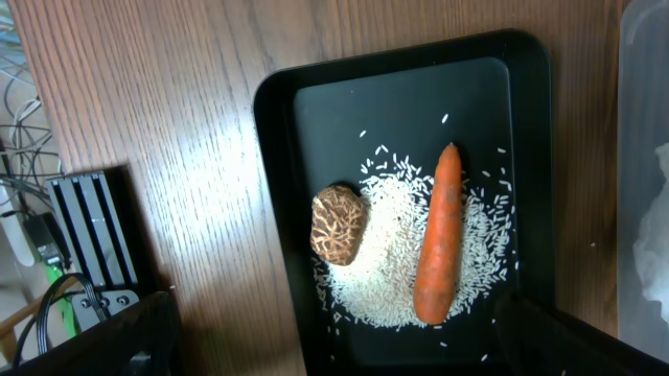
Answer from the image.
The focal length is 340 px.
In this camera frame, the fingers aim at the black tray at column 475, row 78 once they move up.
To center on the black tray at column 475, row 78, the arm must translate right.
For the fingertips to be even with the carrot at column 437, row 264, the arm must advance 5.1 inches.
To be in line with the carrot at column 437, row 264, the fingertips should slide 2.9 inches right.
